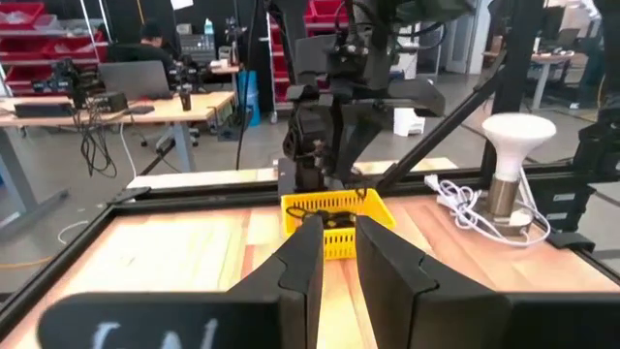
the basket at pixel [334, 202] distance along gripper axis (cm):
37.7
